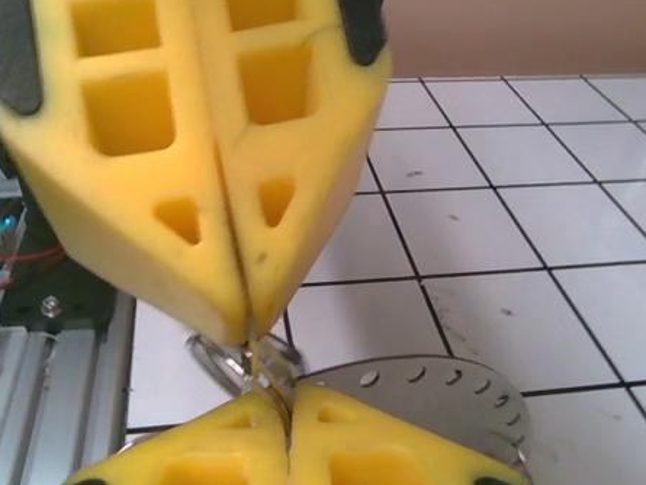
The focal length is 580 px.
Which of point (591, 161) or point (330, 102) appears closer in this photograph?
point (330, 102)

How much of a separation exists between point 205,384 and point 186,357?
0.022m

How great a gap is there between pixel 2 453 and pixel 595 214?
46.6 centimetres

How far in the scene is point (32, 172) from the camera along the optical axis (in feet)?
0.219

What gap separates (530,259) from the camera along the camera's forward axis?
448mm

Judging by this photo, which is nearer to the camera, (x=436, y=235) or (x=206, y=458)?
(x=206, y=458)

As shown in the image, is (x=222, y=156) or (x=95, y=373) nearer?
(x=222, y=156)

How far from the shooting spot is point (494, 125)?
594mm

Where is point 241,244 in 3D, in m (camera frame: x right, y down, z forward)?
(-0.010, 0.000, 0.069)

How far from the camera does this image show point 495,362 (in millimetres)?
373

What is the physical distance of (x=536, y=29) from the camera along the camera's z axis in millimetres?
723

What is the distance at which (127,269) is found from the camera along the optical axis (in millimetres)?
75

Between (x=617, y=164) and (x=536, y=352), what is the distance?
10.45 inches

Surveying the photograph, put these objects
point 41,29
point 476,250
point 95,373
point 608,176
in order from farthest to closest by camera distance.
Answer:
point 608,176 → point 476,250 → point 95,373 → point 41,29

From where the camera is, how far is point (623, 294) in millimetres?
429

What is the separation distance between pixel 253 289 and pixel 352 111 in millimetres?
26

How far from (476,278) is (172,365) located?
0.224m

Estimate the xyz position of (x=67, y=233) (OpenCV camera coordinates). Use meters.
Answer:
(-0.035, -0.001, 0.077)

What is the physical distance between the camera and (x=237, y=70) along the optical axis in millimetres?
71

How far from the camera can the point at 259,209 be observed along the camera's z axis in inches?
2.79

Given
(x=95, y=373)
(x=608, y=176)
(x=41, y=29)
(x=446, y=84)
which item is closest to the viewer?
(x=41, y=29)

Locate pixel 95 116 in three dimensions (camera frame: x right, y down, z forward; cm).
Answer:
(-2.9, -1.6, 6.9)
